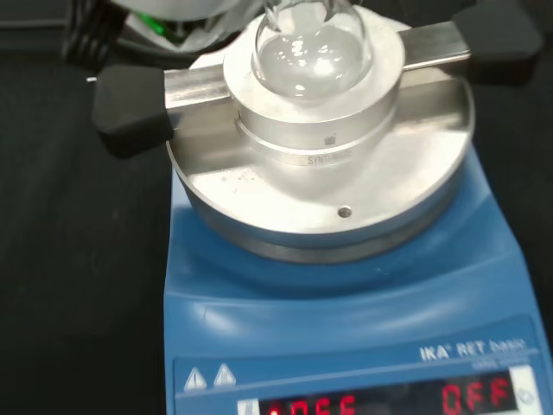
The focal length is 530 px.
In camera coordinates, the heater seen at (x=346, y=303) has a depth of twenty-four centimetres.
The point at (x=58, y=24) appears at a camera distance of forty-five centimetres.
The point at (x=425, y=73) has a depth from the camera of twenty-five centimetres.
